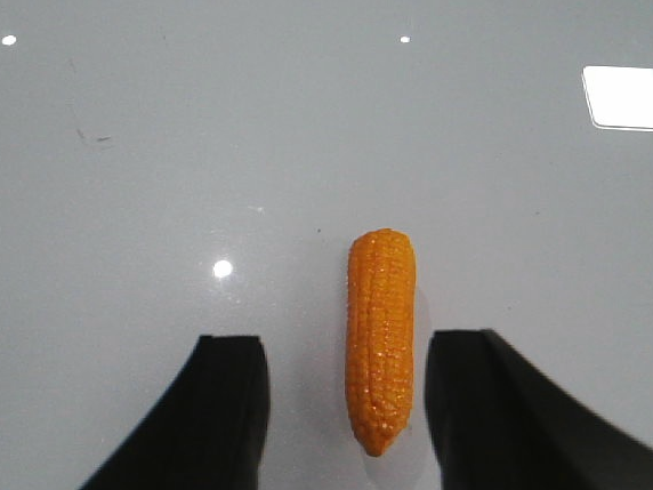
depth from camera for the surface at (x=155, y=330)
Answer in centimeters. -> Somewhere near 37.1 cm.
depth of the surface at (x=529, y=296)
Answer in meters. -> It's 0.377 m away.
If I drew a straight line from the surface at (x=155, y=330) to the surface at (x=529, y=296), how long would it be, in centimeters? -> Somewhere around 24.7 cm.
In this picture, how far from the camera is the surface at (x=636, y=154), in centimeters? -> Maybe 44.2 cm.
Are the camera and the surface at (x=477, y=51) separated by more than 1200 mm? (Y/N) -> N.
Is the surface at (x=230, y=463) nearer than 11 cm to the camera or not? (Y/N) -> Y.
